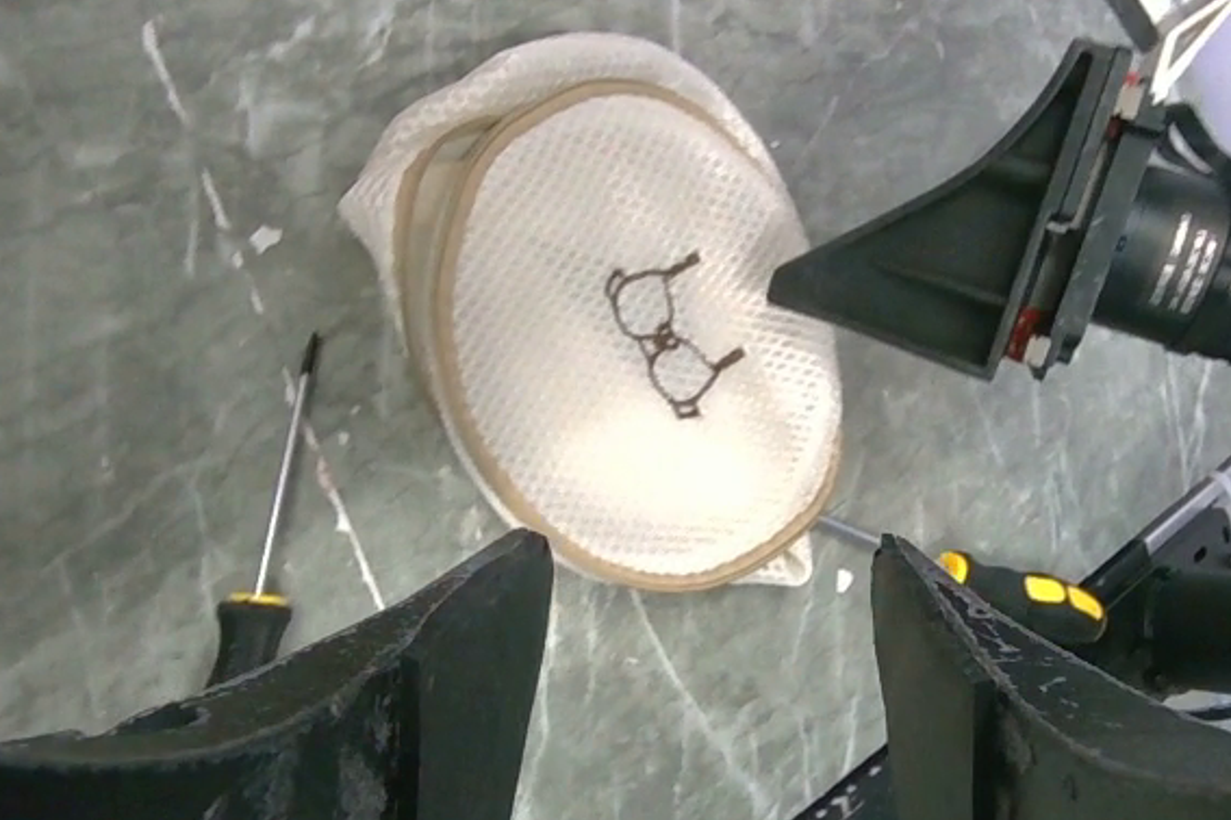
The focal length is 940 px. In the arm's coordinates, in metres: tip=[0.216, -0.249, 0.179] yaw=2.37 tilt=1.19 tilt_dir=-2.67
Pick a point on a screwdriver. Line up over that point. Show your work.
Screwdriver: pixel (252, 615)
Going straight down, the gripper lands at: (379, 576)
Gap right in the image ≈ -0.036 m
Gap up in the image ≈ -0.011 m
Image right, in the arm's axes = (cos(yaw), sin(yaw)) = (cos(2.37), sin(2.37)) = (-0.717, 0.697)
Image up, in the arm's axes = (-sin(yaw), cos(yaw)) = (-0.697, -0.717)
Move = gap right * image right + gap up * image up = -0.036 * (-0.717, 0.697) + (-0.011) * (-0.697, -0.717) = (0.033, -0.017) m
Goal = tip + move = (0.216, -0.249) + (0.033, -0.017) = (0.249, -0.266) m
Length of the move = sqrt(0.033^2 + (-0.017)^2) = 0.037 m
Lined up before the move (within 0.02 m)? 0.037 >= 0.02, so no
